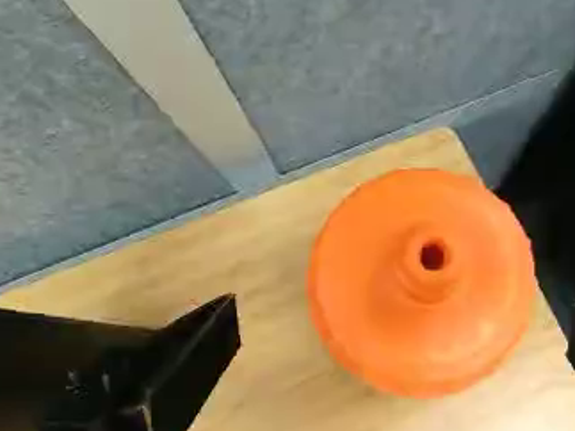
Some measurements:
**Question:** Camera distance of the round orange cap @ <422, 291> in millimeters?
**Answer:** 102 mm

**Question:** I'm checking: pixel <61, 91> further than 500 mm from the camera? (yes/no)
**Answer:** no

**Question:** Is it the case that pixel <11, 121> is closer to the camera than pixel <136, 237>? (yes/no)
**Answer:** yes

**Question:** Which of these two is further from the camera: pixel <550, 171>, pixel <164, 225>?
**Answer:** pixel <550, 171>

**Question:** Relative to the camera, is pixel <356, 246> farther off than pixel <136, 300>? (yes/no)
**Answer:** no

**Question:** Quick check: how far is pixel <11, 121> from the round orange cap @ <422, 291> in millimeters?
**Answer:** 242 mm

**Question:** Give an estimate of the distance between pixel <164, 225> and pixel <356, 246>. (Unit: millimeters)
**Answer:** 316 mm

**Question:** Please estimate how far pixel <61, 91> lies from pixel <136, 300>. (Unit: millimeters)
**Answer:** 160 mm

